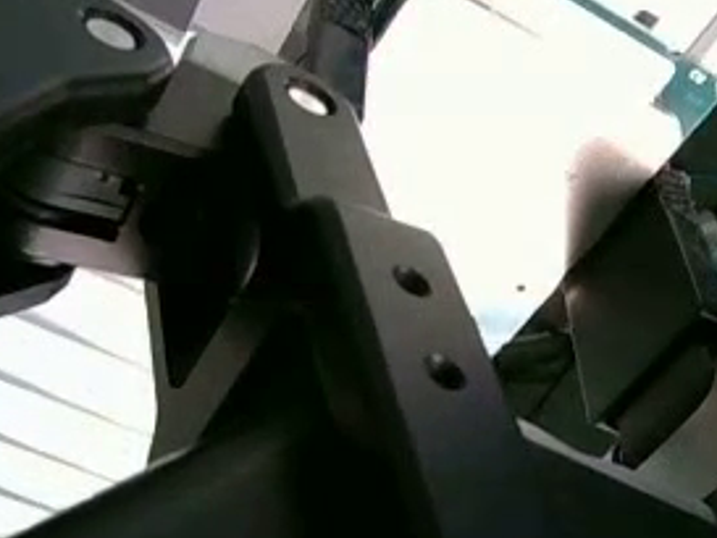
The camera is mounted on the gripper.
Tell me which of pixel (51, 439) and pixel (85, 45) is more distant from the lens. Pixel (51, 439)
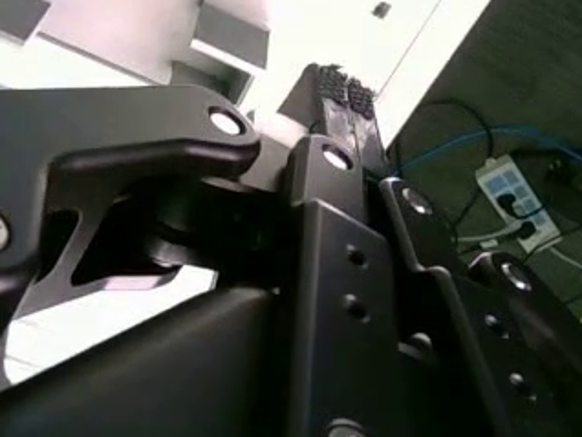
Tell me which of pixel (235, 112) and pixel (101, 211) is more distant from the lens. Pixel (235, 112)
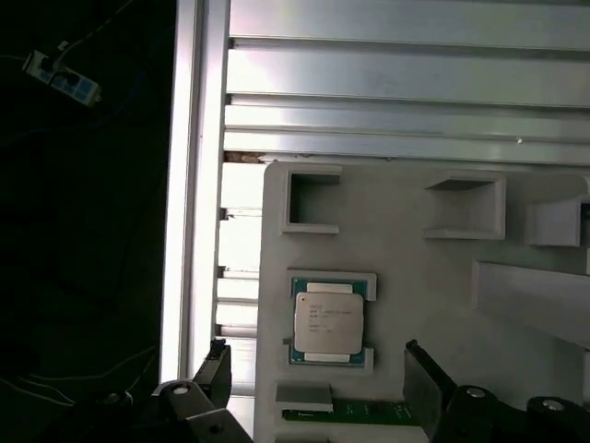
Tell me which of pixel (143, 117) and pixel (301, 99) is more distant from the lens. Pixel (143, 117)
